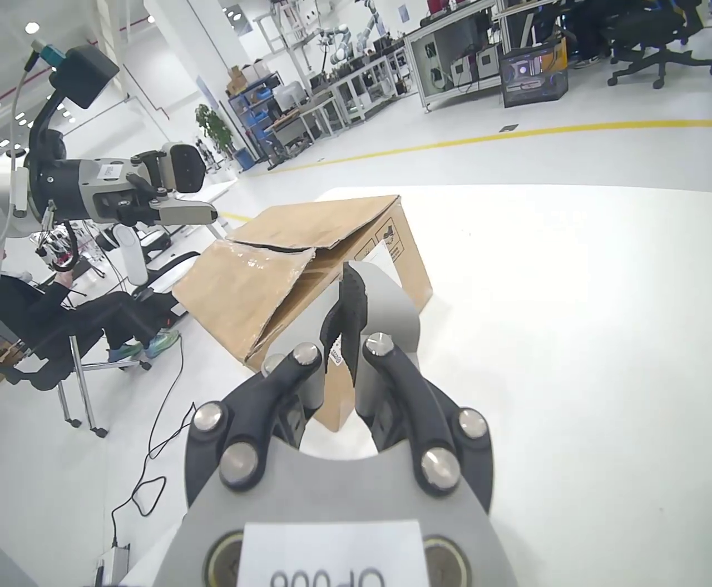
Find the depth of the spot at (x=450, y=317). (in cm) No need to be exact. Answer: 35 cm
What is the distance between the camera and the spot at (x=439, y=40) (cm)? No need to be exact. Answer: 283 cm
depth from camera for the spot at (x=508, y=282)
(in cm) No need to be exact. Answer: 35 cm
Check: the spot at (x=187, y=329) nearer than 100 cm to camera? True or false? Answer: False
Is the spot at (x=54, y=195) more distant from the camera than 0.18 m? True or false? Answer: True
